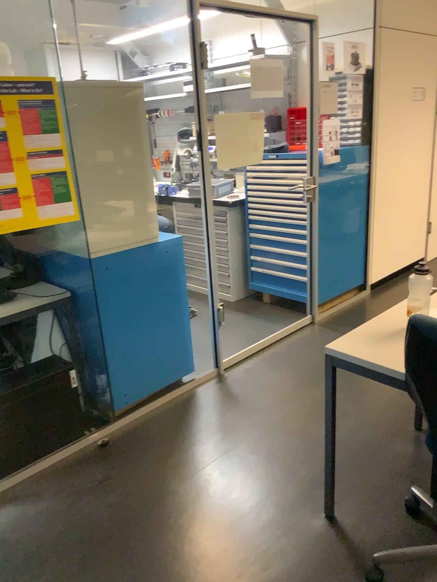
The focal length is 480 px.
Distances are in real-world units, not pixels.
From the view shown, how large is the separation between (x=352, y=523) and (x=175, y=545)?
0.68 metres

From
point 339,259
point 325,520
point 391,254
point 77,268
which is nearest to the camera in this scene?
point 325,520

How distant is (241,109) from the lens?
4.00 metres

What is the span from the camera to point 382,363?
1540mm

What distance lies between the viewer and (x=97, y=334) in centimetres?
252

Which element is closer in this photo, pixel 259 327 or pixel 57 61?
pixel 57 61

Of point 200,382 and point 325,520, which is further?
point 200,382

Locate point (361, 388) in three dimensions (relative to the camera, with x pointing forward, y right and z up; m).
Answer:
(2.75, 0.82, -0.59)

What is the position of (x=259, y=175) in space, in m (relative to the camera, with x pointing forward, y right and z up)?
(3.86, 0.34, 0.88)

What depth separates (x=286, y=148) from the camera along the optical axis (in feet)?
13.7

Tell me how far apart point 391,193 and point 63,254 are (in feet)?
10.2

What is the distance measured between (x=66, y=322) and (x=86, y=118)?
41.3 inches

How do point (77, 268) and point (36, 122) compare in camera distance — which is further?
point (77, 268)

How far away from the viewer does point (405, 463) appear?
6.88ft

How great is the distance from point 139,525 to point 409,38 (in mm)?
4139

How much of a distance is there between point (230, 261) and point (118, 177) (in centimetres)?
201

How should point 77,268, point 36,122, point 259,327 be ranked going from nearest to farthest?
1. point 36,122
2. point 77,268
3. point 259,327

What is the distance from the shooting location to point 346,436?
7.70ft

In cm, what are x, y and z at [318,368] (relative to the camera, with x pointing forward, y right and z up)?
(306, 64, -53)

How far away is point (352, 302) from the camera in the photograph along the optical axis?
4137mm

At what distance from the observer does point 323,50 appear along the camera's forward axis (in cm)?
326

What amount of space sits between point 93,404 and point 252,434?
0.89 metres

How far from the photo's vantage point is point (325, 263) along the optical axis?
3.78 metres
